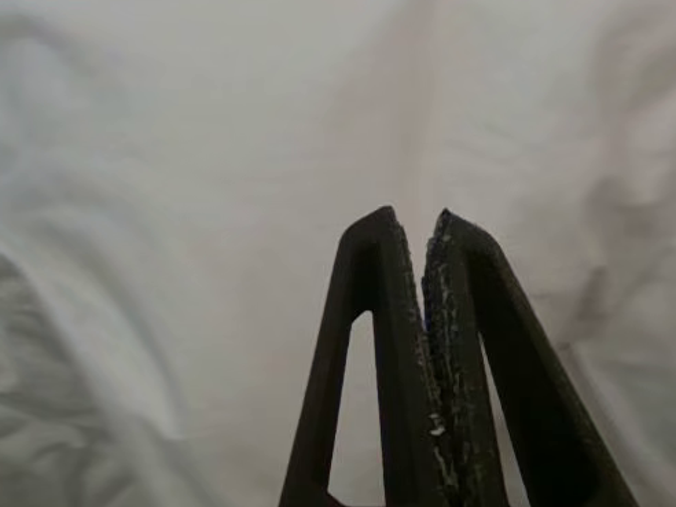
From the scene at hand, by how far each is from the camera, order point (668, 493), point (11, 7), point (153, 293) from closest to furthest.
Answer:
point (153, 293)
point (11, 7)
point (668, 493)

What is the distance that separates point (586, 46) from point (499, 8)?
0.04m

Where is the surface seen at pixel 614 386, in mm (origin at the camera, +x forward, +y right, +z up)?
(415, 131, -63)

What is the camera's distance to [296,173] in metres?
0.34

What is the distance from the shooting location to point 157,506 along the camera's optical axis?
1.094 feet

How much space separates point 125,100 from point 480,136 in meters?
0.14

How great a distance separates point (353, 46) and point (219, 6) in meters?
0.06

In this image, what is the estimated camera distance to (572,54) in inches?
13.67

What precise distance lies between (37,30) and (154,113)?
0.221ft

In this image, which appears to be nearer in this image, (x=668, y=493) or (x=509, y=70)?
(x=509, y=70)

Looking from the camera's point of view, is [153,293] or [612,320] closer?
[153,293]

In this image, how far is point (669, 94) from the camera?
36.8 cm

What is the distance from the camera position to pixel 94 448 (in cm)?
45.4

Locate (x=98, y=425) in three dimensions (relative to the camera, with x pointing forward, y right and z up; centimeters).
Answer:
(43.2, -11.6, -8.4)

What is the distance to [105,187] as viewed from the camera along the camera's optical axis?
343 millimetres

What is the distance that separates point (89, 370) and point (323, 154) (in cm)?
12.0

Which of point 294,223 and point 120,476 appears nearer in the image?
point 294,223

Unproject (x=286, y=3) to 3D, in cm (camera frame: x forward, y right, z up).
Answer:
(36.4, -2.1, 10.1)

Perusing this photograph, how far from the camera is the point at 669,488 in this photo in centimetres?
45.1

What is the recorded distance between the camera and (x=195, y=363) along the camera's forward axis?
324 millimetres

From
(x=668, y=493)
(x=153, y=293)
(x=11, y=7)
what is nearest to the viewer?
(x=153, y=293)

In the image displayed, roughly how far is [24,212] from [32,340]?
6.2cm

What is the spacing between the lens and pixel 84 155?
1.146ft
